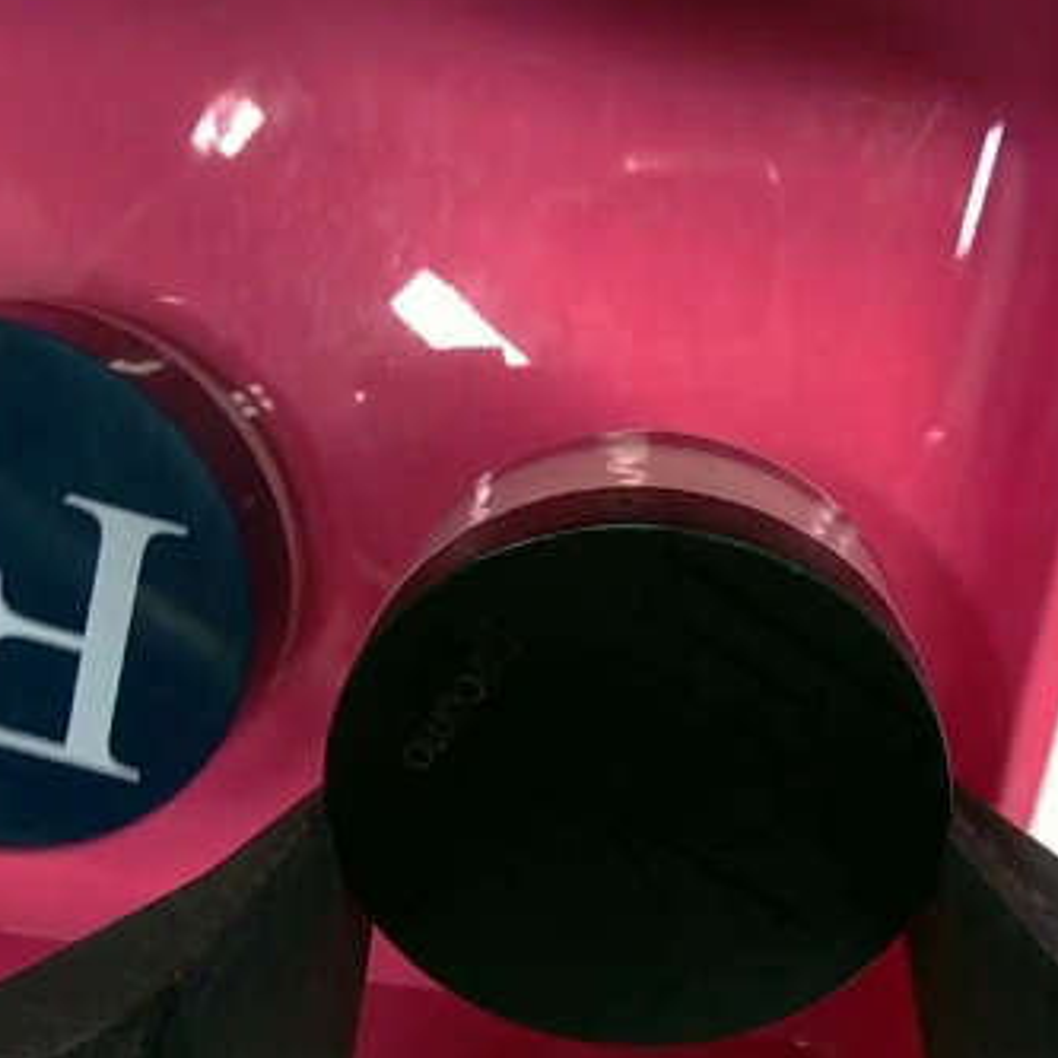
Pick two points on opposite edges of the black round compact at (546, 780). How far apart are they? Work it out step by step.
Physical size ≈ 6.0 cm
Edges: (340, 858), (911, 644)
Size in pixels = √((911 − 340)² + (858 − 644)²) = 610 px
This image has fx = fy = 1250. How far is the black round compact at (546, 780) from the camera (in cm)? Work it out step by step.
Distance from the camera = focal length × physical size / size in pixels = 1250 × 6.0 / 610 = 12.3 cm
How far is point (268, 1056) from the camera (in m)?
0.102
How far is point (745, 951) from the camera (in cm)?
12.5
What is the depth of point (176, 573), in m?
0.144
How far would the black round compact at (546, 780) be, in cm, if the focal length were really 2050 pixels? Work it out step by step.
Distance from the camera = focal length × physical size / size in pixels = 2050 × 6.0 / 610 = 20.2 cm
